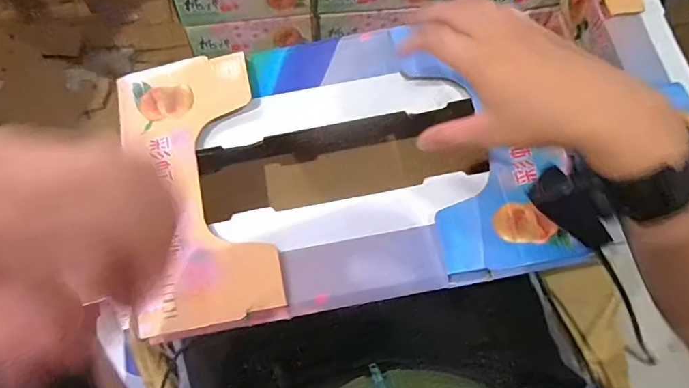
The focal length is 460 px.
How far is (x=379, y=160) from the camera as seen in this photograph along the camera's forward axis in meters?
0.508

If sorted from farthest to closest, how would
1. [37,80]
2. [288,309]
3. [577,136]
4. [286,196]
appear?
[37,80]
[286,196]
[288,309]
[577,136]

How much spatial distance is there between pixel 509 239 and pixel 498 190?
0.043 m

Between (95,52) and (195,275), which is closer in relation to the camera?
(195,275)

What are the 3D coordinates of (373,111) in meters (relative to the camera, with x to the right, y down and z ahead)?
(0.025, -0.075, 0.427)

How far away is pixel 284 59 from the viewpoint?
448 millimetres

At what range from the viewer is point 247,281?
1.261 ft

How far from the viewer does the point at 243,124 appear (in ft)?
1.396

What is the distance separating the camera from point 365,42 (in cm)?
44.7

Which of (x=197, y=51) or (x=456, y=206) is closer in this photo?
(x=456, y=206)

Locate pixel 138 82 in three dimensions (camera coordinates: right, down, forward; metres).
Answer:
(-0.196, -0.105, 0.428)

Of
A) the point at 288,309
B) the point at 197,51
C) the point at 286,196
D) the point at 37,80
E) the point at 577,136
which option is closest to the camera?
the point at 577,136

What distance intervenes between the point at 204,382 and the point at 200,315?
0.450ft

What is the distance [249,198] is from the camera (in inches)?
19.38

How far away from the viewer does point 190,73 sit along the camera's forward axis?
43.0 centimetres

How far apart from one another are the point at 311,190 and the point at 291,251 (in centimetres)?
13.0

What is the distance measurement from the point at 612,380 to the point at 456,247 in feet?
0.993

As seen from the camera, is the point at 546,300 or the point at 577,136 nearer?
the point at 577,136

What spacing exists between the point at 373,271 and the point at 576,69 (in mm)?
211

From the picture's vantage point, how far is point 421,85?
1.421 ft

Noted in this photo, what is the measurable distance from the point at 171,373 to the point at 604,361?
0.495m

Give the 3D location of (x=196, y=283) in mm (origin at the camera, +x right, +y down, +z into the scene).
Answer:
(-127, 76, 383)

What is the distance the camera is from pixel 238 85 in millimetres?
425
